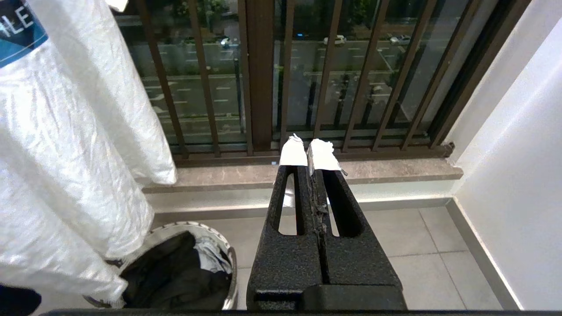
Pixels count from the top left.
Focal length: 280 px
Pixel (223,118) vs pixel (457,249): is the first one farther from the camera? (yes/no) No.
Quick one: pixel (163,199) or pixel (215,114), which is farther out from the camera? Pixel (163,199).
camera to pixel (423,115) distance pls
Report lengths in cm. 110.7 centimetres.
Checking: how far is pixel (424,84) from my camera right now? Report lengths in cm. 101.4 centimetres.
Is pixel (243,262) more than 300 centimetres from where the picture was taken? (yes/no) No.
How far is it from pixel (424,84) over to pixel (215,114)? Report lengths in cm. 76.6 centimetres.
